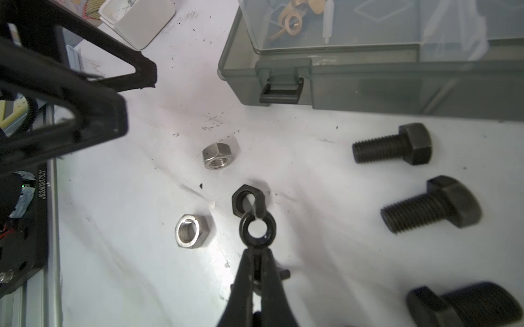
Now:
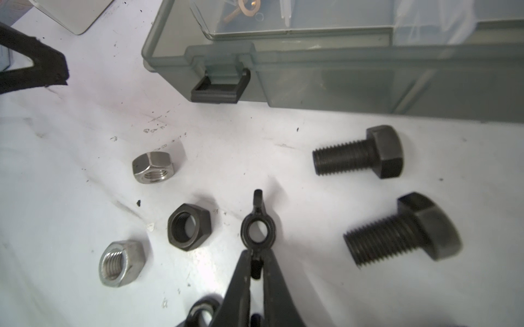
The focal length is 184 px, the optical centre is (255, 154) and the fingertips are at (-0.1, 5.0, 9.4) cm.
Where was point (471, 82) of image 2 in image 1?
[488, 87]
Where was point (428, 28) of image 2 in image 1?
[451, 44]
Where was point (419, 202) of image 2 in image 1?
[447, 181]
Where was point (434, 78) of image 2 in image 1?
[457, 86]
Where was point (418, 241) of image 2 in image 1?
[445, 212]
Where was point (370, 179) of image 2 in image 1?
[402, 166]
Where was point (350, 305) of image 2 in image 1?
[387, 267]
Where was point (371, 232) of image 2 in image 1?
[406, 206]
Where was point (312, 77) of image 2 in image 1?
[354, 85]
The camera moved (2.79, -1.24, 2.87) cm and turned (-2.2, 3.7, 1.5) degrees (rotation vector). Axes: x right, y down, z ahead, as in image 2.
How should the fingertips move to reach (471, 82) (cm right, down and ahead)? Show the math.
Same point in image 1: (488, 87)
Lens distortion: small, but non-square pixels can throw off triangulation
Estimated depth: about 7.5 cm
Right of the camera: about 8.8 cm
Down from the camera: about -2.7 cm
Offset = (right, down, depth) - fingertips = (8.8, -2.7, 7.5) - (-0.1, 5.0, 9.4) = (8.9, -7.7, -1.9) cm
Would closing now pinch that exact spot? no
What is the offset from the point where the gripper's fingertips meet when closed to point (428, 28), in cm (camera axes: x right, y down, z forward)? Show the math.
Same point in image 1: (451, 44)
Lens distortion: small
With the camera's turn undone = (451, 44) rotated by (2.2, -3.7, -1.5) degrees = (429, 37)
Disparity in y = 37 - 28 = 9 px, too small to triangulate
Estimated depth: about 7.9 cm
Right of the camera: about 7.5 cm
Down from the camera: about -5.1 cm
Offset = (right, down, depth) - fingertips = (7.5, -5.1, 7.9) - (-0.1, 5.0, 9.4) = (7.6, -10.1, -1.5) cm
Would closing now pinch that exact spot? no
